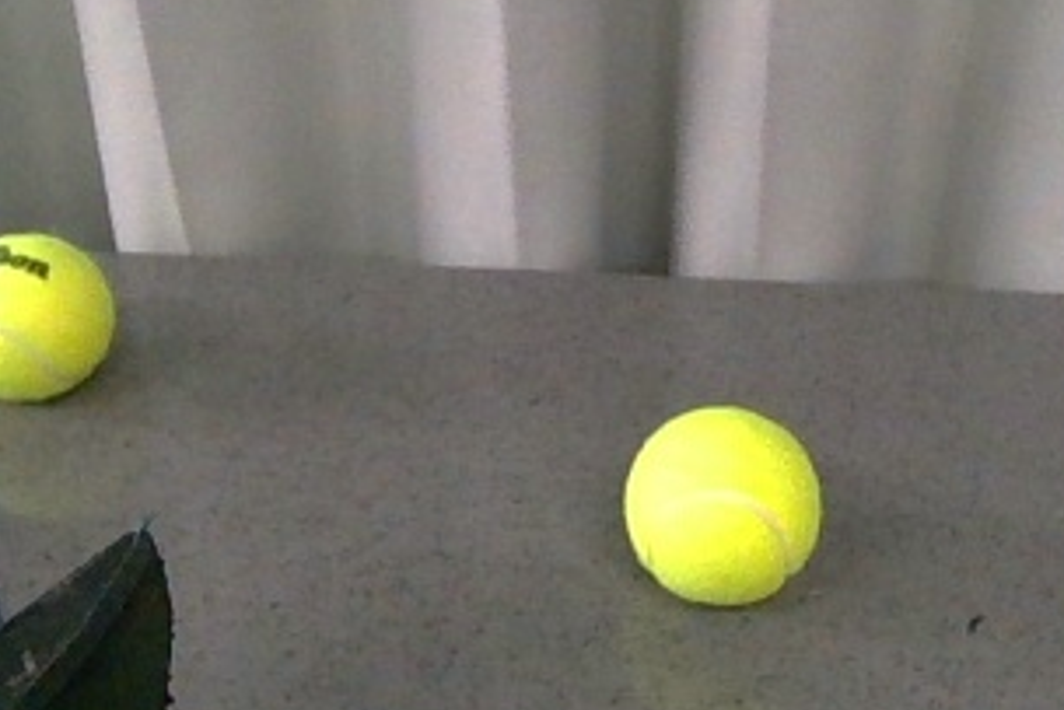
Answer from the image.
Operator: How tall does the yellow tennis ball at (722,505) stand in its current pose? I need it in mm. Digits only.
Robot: 64
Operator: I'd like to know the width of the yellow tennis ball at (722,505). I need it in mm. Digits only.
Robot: 67
